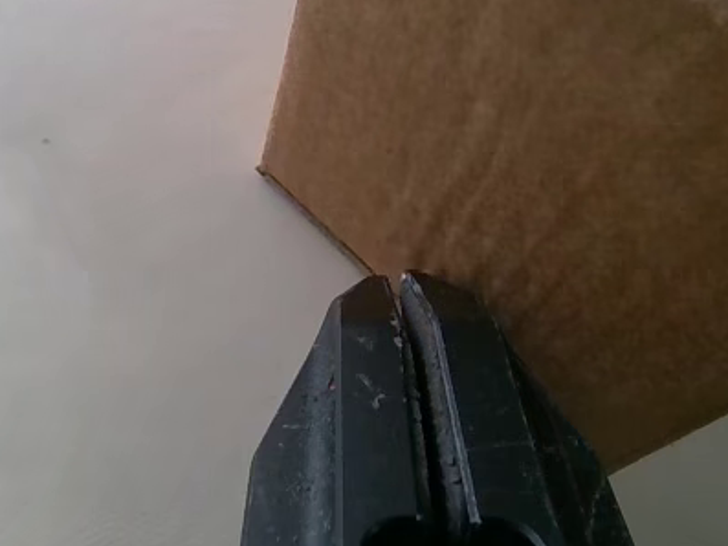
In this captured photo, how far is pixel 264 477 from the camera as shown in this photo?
6.5cm

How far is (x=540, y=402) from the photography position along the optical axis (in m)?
0.072

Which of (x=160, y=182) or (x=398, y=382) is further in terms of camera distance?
(x=160, y=182)

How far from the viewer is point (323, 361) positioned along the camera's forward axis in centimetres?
7.5

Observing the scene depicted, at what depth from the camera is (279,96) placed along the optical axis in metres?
0.106

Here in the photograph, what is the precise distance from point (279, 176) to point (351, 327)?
46 millimetres

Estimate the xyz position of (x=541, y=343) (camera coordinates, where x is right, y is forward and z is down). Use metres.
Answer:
(0.020, 0.084, 0.008)

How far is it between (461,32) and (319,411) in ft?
0.137

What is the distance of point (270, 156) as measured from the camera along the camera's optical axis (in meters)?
0.117

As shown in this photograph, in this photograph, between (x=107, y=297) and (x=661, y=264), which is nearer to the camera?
(x=661, y=264)

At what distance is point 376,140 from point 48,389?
54 millimetres

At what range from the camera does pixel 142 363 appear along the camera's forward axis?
3.90 inches

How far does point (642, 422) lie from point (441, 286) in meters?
0.027

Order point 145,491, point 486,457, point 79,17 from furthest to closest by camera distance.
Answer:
point 79,17, point 145,491, point 486,457

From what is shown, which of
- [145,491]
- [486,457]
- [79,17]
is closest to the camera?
[486,457]

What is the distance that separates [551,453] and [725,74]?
3.6cm

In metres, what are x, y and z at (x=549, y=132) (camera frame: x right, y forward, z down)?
(0.019, 0.074, -0.014)

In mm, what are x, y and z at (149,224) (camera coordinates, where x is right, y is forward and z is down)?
(-33, 109, -7)

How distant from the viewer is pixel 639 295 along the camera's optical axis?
0.252 ft

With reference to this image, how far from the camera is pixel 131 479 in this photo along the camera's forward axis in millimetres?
91

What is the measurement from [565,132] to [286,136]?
0.049m

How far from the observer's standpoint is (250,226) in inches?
4.47

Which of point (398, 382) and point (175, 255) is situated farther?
point (175, 255)
